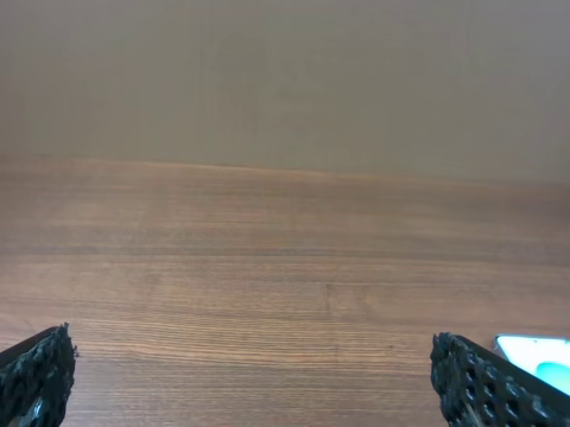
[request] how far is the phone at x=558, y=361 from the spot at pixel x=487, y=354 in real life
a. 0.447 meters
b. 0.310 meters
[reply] b
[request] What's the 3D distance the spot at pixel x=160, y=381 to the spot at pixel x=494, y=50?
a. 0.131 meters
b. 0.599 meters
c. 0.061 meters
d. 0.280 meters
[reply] b
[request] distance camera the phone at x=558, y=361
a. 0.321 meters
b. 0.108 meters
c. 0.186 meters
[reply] a
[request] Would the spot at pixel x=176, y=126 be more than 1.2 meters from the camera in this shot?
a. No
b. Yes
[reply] a
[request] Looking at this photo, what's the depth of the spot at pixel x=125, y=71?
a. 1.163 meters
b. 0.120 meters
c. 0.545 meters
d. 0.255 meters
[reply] c
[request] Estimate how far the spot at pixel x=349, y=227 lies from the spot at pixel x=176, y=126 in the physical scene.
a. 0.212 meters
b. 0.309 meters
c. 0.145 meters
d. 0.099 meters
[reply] b
